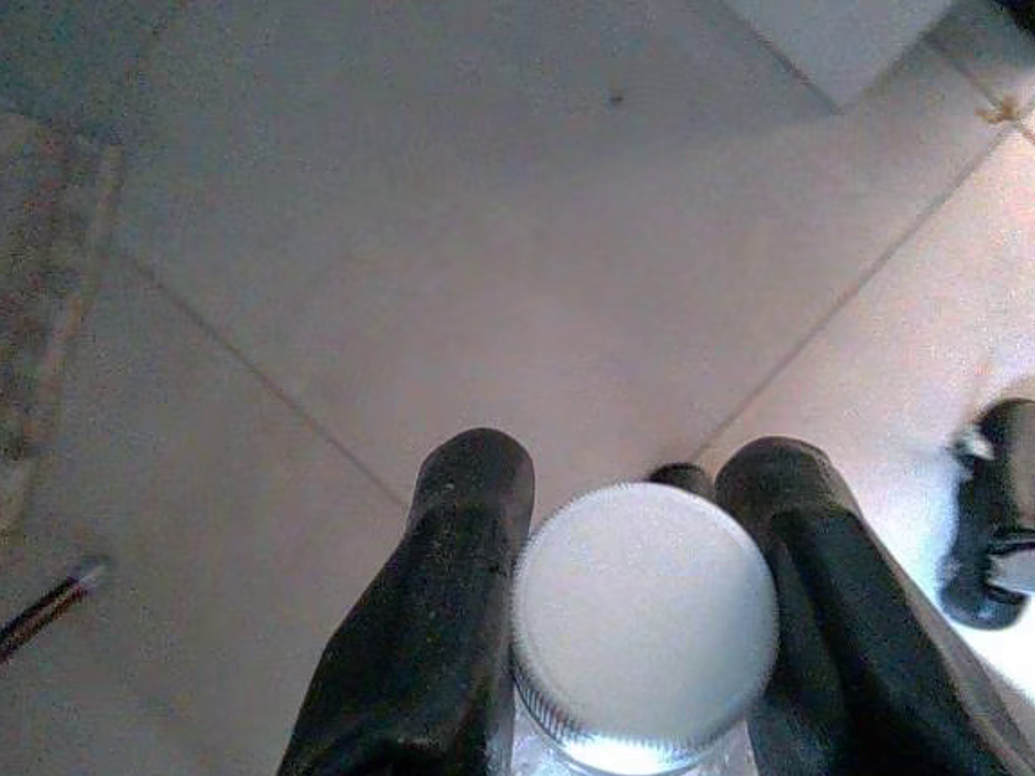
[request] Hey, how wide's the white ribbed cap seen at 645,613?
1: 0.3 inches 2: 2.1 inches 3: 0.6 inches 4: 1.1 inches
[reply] 4
